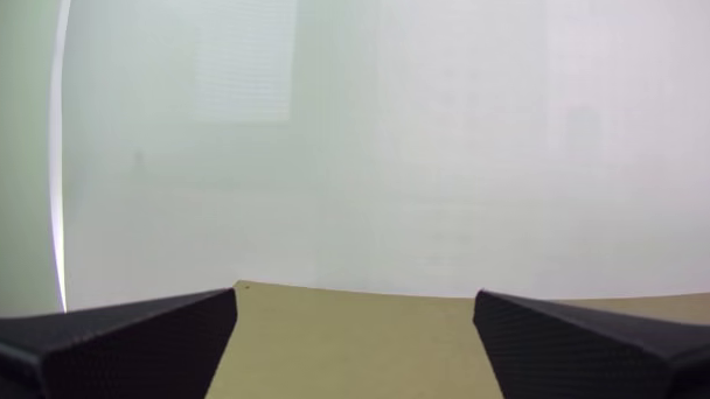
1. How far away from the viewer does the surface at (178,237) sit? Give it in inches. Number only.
23.5
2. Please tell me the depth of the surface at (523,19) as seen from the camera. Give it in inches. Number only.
20.5
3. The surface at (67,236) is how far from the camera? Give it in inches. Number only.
24.4
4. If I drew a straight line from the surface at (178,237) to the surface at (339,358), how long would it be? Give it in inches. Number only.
13.9
